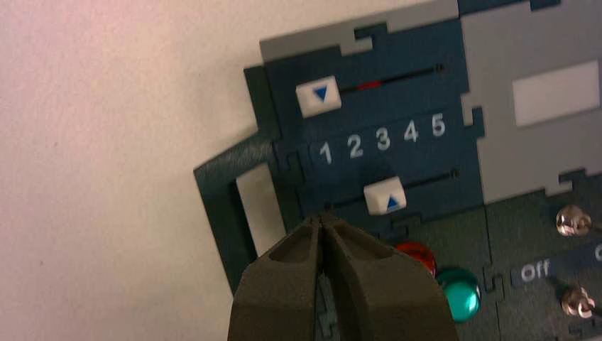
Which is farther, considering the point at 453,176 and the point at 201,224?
the point at 201,224

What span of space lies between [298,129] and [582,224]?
169mm

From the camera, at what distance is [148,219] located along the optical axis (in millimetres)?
240

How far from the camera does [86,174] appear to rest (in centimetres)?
23.1

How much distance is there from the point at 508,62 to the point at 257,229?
18.8 centimetres

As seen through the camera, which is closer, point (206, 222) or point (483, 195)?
point (483, 195)

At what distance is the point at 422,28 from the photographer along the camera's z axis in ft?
0.486

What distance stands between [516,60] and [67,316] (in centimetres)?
35.9

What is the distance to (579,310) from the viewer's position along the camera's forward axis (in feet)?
0.589

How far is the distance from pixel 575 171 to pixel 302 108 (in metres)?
0.158

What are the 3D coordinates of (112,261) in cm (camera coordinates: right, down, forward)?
(-15.0, 7.2, 24.3)

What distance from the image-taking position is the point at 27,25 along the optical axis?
21.1cm

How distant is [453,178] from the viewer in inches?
6.44

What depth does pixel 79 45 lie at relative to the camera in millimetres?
215

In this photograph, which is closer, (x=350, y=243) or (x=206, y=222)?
(x=350, y=243)

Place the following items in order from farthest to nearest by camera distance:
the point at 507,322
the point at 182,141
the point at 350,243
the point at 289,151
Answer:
the point at 182,141
the point at 507,322
the point at 289,151
the point at 350,243

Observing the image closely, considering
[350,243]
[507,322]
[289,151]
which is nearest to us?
[350,243]

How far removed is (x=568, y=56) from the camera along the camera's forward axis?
0.158 m

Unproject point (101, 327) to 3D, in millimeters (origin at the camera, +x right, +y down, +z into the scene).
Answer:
(-164, 129, 252)

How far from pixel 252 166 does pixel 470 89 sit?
0.385 feet

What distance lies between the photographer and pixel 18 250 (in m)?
0.237

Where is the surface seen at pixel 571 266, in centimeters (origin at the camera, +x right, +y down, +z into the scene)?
(16.1, 5.6, 18.1)

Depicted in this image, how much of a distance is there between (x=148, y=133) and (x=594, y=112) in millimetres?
280
